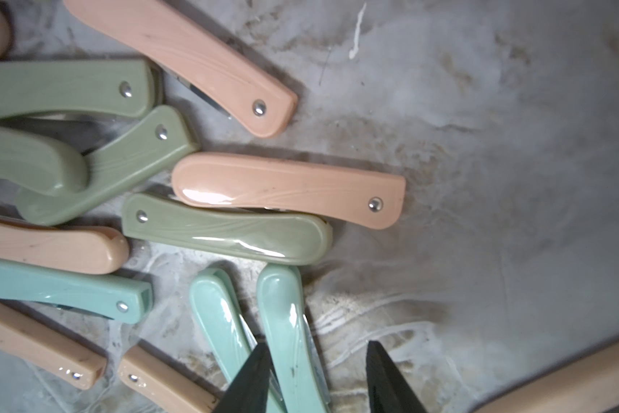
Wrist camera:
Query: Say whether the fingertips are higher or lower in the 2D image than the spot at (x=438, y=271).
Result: In the 2D image, the fingertips appear lower than the spot at (x=438, y=271).
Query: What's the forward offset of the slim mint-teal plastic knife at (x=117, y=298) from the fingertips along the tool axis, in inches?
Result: To be level with the slim mint-teal plastic knife at (x=117, y=298), the gripper must still advance 1.2in.
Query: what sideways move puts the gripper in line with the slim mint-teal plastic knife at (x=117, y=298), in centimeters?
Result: Measured sideways from the fingers, the position of the slim mint-teal plastic knife at (x=117, y=298) is 10.3cm left.
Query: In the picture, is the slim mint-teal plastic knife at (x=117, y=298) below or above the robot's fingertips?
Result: In the picture, the slim mint-teal plastic knife at (x=117, y=298) is above the robot's fingertips.
